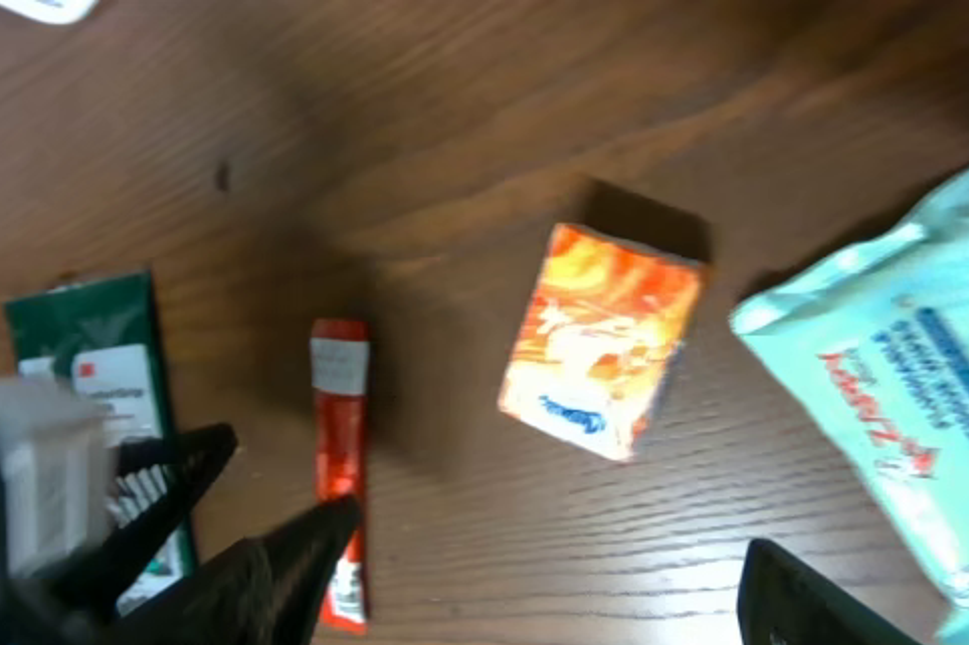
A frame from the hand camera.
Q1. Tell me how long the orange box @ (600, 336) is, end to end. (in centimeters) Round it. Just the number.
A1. 7

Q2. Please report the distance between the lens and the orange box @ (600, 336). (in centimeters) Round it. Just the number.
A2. 22

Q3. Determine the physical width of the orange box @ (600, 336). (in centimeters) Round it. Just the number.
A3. 5

